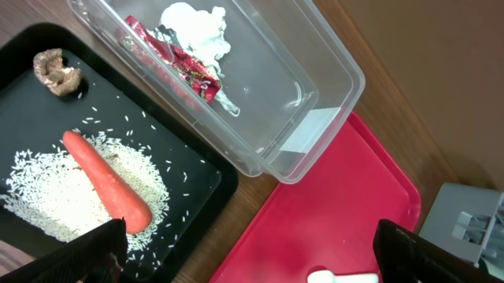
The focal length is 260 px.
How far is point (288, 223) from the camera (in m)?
0.393
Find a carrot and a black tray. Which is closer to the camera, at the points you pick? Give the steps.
Carrot: pixel (106, 185), depth ≈ 26.7 cm
Black tray: pixel (189, 170), depth ≈ 33.3 cm
Compare the depths: 26.7 < 33.3
Closer to the camera: carrot
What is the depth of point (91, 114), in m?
0.289
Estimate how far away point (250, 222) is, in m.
0.369
